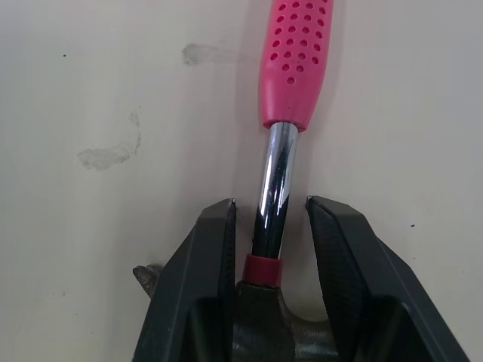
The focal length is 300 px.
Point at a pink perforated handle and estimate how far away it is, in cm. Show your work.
Position in the image: (294, 63)
Opposite edges: (263, 59), (325, 66)
Span in the image = sqrt((325 - 263)^2 + (66 - 59)^2) = 62 px
True span ≈ 2.1 cm
Distance from the camera = focal length * true span / span in the image = 300 * 2.1 / 62 = 10.2 cm
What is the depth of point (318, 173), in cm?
10.1
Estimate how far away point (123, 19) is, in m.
0.11
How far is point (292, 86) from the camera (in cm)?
9.4
